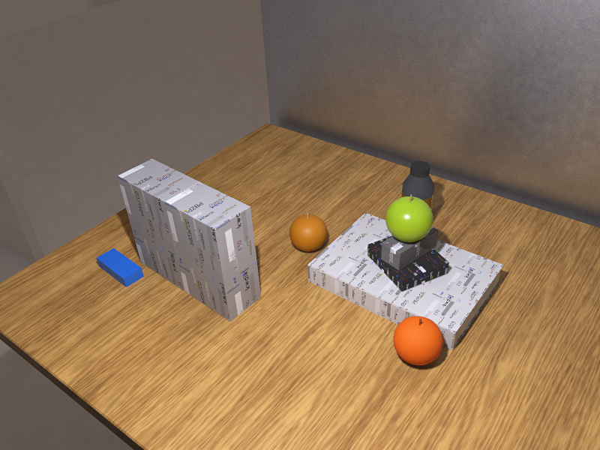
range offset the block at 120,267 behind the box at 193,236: 0.130 m
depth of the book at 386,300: 0.777 m
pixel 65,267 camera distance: 0.917 m
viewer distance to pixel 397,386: 0.703 m
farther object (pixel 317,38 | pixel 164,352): pixel 317,38
